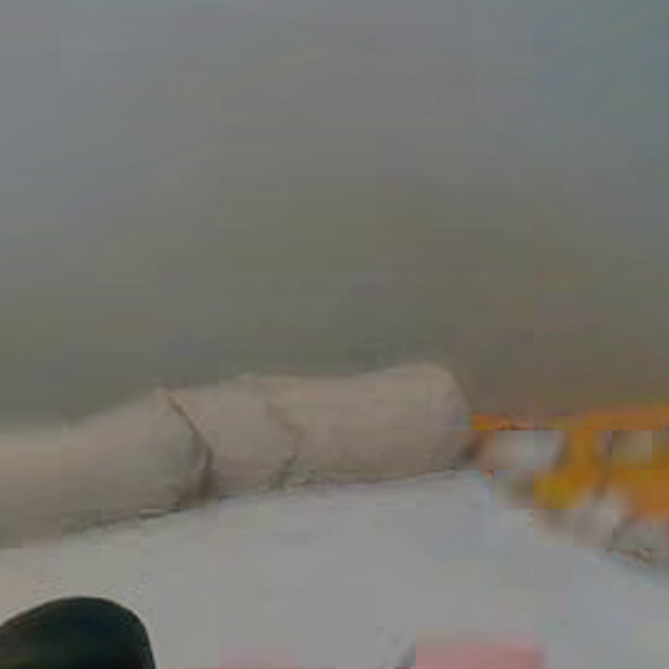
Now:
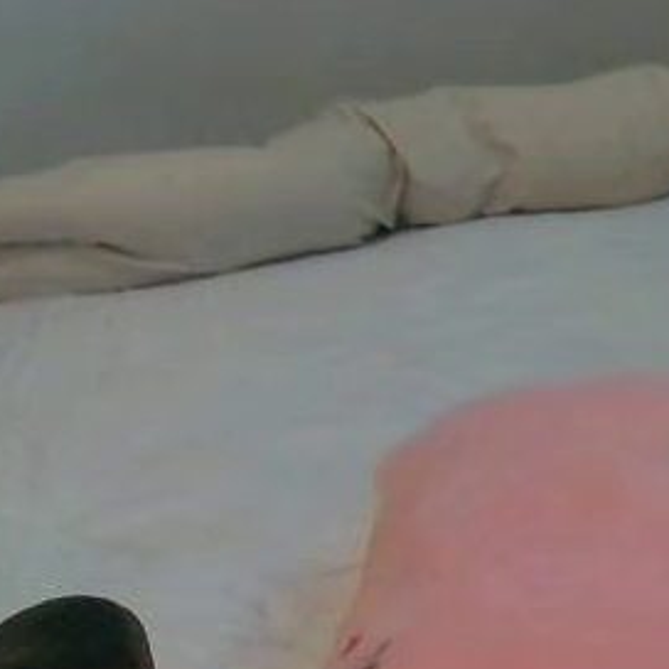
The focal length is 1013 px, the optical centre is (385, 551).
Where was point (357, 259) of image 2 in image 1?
[156, 528]
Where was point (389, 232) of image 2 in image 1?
[193, 501]
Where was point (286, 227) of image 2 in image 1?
[93, 497]
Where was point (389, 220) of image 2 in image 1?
[194, 490]
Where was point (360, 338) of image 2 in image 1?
[140, 601]
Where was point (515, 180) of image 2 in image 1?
[306, 458]
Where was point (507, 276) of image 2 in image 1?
[284, 545]
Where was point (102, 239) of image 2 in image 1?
out of view
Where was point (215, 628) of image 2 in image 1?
out of view
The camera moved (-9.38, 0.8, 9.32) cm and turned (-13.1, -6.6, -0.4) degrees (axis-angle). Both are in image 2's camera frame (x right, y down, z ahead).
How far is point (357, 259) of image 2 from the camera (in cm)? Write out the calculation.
Match in image 1: (156, 528)
Lens distortion: small
Without the rotation = (156, 528) rotated by (13.1, 6.6, 0.4) degrees = (272, 292)
Parallax in x = 272 - 357 = -85 px
Pixels from centre = 272 - 385 = -113 px
Depth = (focal length × move right - pixels from centre × move ahead) / parallax = (1013 × (-9.38) - (-113) × 9.32) / (-85) = (-9501.94 - (-1053.16)) / (-85) = -8448.78 / (-85) = 99.4 cm
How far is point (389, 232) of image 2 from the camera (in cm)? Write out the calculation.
Match in image 1: (193, 501)
Lens distortion: small
Without the rotation = (193, 501) rotated by (13.1, 6.6, 0.4) degrees = (308, 263)
Parallax in x = 308 - 389 = -81 px
Pixels from centre = 308 - 385 = -77 px
Depth = (focal length × move right - pixels from centre × move ahead) / parallax = (1013 × (-9.38) - (-77) × 9.32) / (-81) = (-9501.94 - (-717.64)) / (-81) = -8784.3 / (-81) = 108.4 cm
